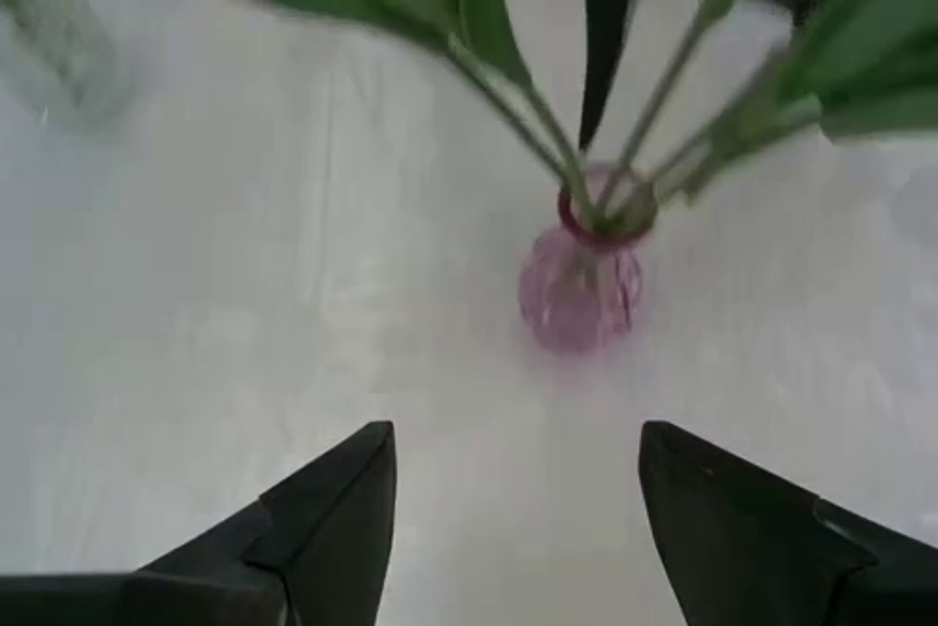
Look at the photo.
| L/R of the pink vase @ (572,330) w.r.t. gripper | right |
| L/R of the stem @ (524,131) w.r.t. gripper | right |
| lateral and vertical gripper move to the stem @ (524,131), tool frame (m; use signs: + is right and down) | (0.03, -0.05) |
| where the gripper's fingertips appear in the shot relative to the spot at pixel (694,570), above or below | above |
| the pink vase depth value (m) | 0.33 |
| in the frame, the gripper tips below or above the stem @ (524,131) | below |
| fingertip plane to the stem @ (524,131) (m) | 0.29 |
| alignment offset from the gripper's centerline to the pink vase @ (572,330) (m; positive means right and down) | (0.05, 0.05) |
